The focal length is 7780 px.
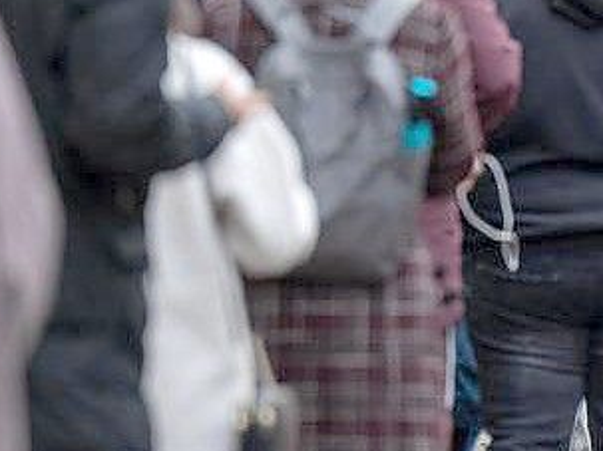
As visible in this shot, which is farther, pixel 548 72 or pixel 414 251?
pixel 548 72

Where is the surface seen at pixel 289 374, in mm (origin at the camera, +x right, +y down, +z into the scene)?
(-19, 234, 12180)

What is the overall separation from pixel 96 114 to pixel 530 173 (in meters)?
4.69

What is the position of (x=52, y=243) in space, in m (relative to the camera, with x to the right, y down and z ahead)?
(-0.30, 0.02, 9.49)

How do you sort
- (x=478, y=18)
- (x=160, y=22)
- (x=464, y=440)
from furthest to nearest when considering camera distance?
(x=464, y=440)
(x=478, y=18)
(x=160, y=22)

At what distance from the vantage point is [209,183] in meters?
11.3

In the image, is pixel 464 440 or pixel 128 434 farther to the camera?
pixel 464 440

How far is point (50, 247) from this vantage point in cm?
946

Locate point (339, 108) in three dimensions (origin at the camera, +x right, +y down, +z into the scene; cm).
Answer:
(6, -18, 1217)

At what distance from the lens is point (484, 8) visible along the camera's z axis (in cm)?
1394

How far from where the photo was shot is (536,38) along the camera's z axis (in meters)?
15.3

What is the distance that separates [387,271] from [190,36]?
2.52 feet

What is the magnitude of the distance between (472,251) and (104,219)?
458cm

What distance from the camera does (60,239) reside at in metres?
11.0

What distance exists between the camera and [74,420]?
1080 cm

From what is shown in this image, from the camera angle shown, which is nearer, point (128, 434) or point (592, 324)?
point (128, 434)

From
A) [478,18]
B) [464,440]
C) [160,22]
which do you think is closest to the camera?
[160,22]

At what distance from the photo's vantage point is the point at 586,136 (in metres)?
15.1

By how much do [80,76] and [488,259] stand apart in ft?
15.8

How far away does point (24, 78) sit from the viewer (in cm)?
1084

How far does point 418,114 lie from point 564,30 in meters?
2.73

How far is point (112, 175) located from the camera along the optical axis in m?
10.9

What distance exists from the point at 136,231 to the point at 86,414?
1.21 feet
